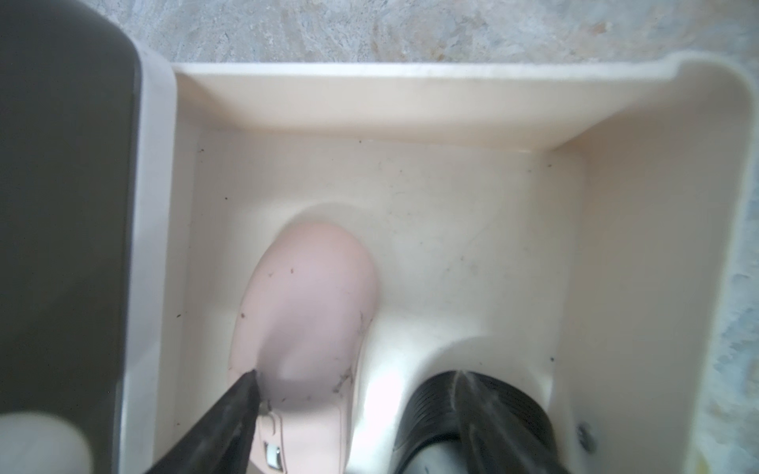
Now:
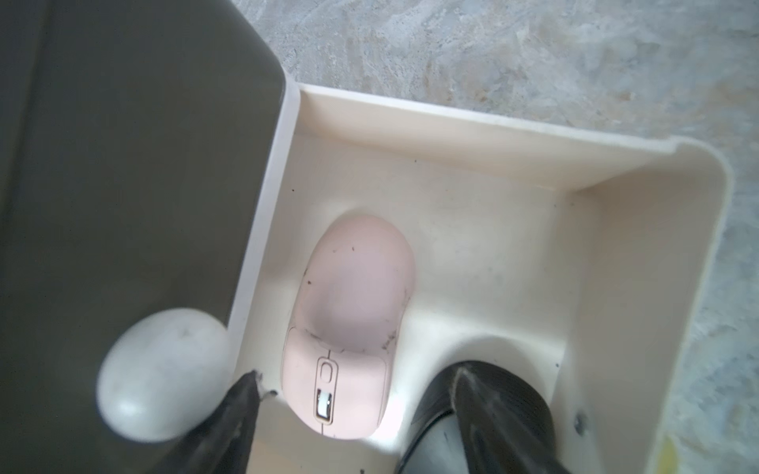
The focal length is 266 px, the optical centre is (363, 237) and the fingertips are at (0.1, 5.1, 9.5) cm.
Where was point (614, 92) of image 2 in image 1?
[587, 25]
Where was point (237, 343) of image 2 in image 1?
[149, 410]
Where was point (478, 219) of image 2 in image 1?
[446, 200]
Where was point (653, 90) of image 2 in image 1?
[631, 15]
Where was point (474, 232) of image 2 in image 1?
[439, 216]
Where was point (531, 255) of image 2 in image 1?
[510, 234]
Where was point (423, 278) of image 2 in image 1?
[387, 280]
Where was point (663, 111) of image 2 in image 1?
[645, 39]
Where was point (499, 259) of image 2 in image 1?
[472, 245]
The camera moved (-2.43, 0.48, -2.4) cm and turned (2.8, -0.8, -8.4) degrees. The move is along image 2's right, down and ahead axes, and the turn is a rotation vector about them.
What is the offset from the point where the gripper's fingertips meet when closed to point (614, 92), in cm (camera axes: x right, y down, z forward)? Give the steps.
In image 1: (587, 25)
Lens distortion: small, but non-square pixels can throw off triangulation
Depth by eye ≈ 19.4 cm
Right of the camera ≈ 18.4 cm
Down from the camera ≈ -9.9 cm
Offset = (right, down, depth) - fingertips = (18.4, -9.9, 19.4) - (0.1, 5.1, 9.5) = (18.3, -15.0, 9.9) cm
If I closed now, would that point be between the fingertips? no
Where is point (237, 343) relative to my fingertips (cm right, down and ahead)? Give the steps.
In image 1: (149, 410)
Lens distortion: small
Corrected for the turn = (149, 410) rotated by (-2.8, 0.8, 8.4) degrees = (124, 393)
Parallax in x = 124 - 237 = -113 px
Pixels from centre = 124 - 363 = -239 px
Depth = (focal length × move right - pixels from centre × move ahead) / parallax = (266 × (-2.43) - (-239) × (-2.4)) / (-113) = (-646.38 - 573.6) / (-113) = -1219.98 / (-113) = 10.8 cm
Right of the camera ≈ -5.1 cm
Down from the camera ≈ 4.0 cm
Offset = (right, down, depth) - fingertips = (-5.1, 4.0, 10.8) - (0.1, 5.1, 9.5) = (-5.2, -1.1, 1.3) cm
If I closed now, would that point be between the fingertips? no
